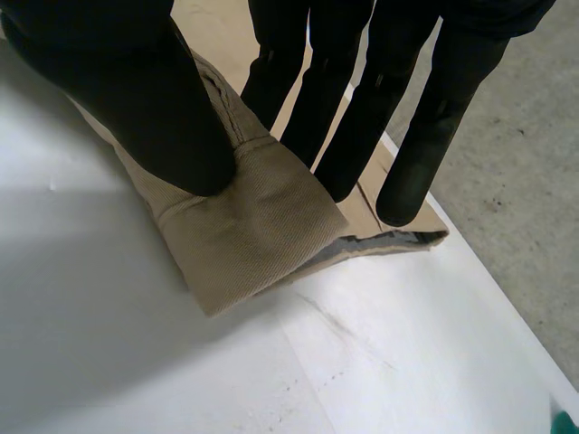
depth from camera for point [571, 204]
Answer in m.
0.529 metres
Camera-wise, point [162, 311] or point [313, 339], which is closer?
Point [162, 311]
Check whether the distance from the camera to point [522, 149] exceeds 0.3 metres. (yes/no)
Yes
Give me the depth of point [560, 168]. Answer in m.
0.535 metres
Judge whether point [47, 315] lies more than 0.2 metres away from the camera. (yes/no)
No
What is the distance between the camera and point [61, 257]? Answer in m.
0.129 metres
Please give distance of point [560, 168] from point [61, 257]. Answer in m.
0.648 metres
